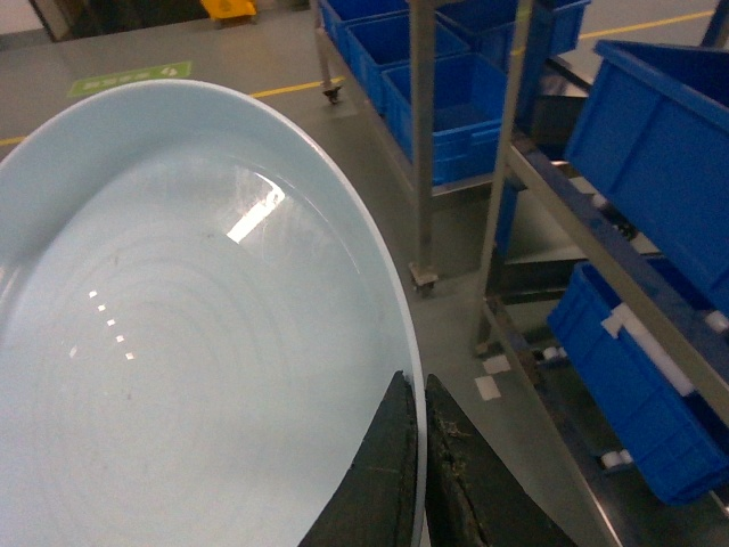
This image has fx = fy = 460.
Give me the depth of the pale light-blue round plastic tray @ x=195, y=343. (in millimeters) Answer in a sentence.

The distance from the camera to the pale light-blue round plastic tray @ x=195, y=343 comes out to 130 mm.

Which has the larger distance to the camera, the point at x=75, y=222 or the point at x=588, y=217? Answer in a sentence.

Of the pair the point at x=75, y=222 and the point at x=588, y=217, the one farther out is the point at x=588, y=217.

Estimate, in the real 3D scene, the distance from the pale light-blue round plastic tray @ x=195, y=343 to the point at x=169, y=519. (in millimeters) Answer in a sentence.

The 3D distance between the pale light-blue round plastic tray @ x=195, y=343 and the point at x=169, y=519 comes to 47 mm.

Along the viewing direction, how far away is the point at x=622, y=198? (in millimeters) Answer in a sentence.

The camera sees the point at x=622, y=198 at a depth of 620 mm.

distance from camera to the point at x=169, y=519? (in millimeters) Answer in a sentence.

Looking through the camera, the point at x=169, y=519 is about 121 mm away.

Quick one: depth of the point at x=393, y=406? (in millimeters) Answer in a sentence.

The point at x=393, y=406 appears at a camera distance of 83 mm.

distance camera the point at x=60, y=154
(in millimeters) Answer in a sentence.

The camera is separated from the point at x=60, y=154 by 137 mm.

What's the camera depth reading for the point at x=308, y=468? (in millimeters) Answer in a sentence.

The scene depth at the point at x=308, y=468 is 112 mm.

